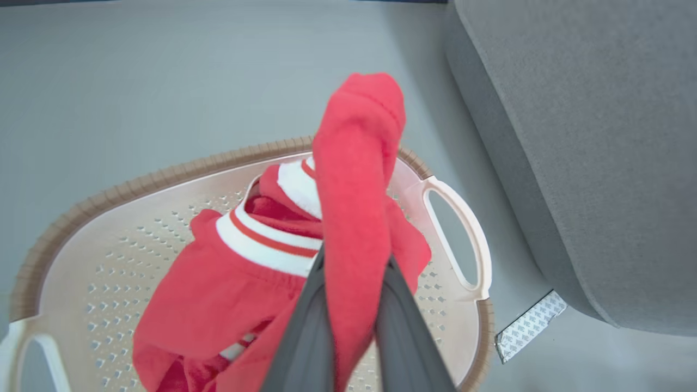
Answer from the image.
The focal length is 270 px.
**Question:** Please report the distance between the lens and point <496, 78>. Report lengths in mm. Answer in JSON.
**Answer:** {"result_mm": 352}

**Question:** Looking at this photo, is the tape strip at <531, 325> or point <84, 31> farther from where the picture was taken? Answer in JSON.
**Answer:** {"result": "tape strip at <531, 325>"}

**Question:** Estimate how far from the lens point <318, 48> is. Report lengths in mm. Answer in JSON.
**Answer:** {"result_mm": 433}

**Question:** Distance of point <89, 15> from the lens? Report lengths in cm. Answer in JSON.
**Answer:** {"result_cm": 31.8}

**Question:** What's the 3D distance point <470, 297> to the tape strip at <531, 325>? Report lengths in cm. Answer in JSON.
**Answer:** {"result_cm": 30.8}

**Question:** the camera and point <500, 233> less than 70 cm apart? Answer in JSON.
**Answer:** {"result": true}

